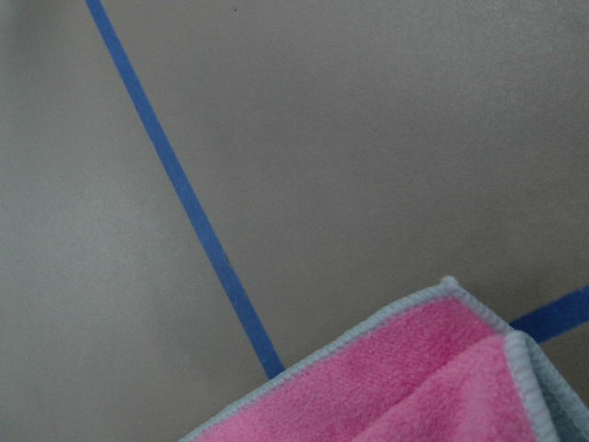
[request] distance from camera to the spot at (68, 128)?
a) 270 millimetres
b) 465 millimetres
[reply] a)
[request] distance from camera to the spot at (92, 39)?
a) 128 millimetres
b) 183 millimetres
c) 262 millimetres
d) 374 millimetres
[reply] c)
[request] distance from camera to the spot at (287, 254)?
a) 192 millimetres
b) 281 millimetres
c) 412 millimetres
d) 603 millimetres
[reply] a)
[request] distance from camera to the spot at (377, 57)?
a) 301 millimetres
b) 175 millimetres
[reply] b)
[request] distance from camera to the spot at (200, 241)?
a) 363 millimetres
b) 216 millimetres
[reply] b)
